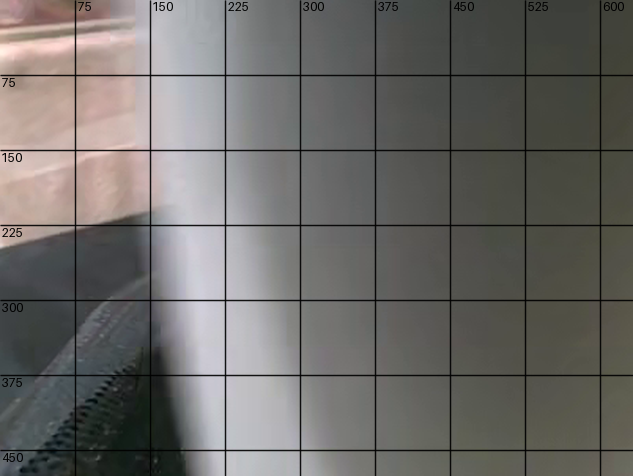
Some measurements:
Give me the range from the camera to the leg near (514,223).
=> Around 43 millimetres.
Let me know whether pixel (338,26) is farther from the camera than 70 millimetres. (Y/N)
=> N.
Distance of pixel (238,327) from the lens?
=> Around 59 millimetres.
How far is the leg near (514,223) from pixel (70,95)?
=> Around 708 millimetres.
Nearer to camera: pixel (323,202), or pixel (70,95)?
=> Pixel (323,202).
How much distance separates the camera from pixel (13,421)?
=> Around 66 millimetres.
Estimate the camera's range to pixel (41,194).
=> Around 721 millimetres.
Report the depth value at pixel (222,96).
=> Around 47 millimetres.
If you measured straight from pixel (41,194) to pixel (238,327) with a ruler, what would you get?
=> Around 723 millimetres.
